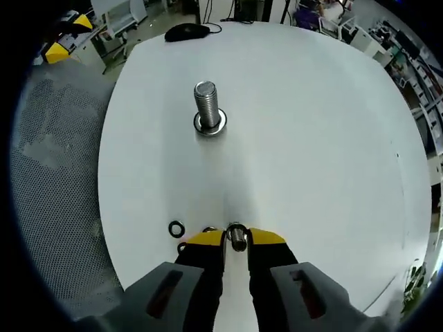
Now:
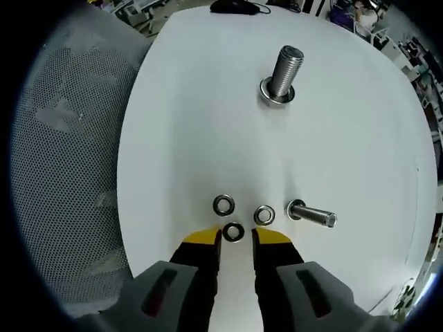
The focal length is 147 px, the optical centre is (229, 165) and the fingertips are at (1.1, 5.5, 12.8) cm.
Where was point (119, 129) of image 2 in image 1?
[96, 161]
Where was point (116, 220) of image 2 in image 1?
[104, 245]
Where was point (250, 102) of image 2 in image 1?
[190, 136]
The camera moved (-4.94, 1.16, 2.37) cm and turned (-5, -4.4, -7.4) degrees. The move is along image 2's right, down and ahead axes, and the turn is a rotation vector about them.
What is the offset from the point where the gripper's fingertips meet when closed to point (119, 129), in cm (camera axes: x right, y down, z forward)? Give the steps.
In image 1: (96, 161)
Lens distortion: too large to triangulate
Depth ≈ 16.5 cm
Right of the camera ≈ -16.2 cm
Down from the camera ≈ -5.3 cm
Offset = (right, down, depth) - fingertips = (-16.2, -5.3, 16.5) - (1.1, 5.5, 12.8) = (-17.3, -10.8, 3.7) cm
If I closed now, would that point be between the fingertips? no
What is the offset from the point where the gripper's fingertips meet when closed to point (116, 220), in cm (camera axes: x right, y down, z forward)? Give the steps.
In image 1: (104, 245)
Lens distortion: too large to triangulate
Depth ≈ 13.8 cm
Right of the camera ≈ -14.7 cm
Down from the camera ≈ 7.2 cm
Offset = (right, down, depth) - fingertips = (-14.7, 7.2, 13.8) - (1.1, 5.5, 12.8) = (-15.8, 1.7, 1.0) cm
If I closed now, would that point be between the fingertips? no
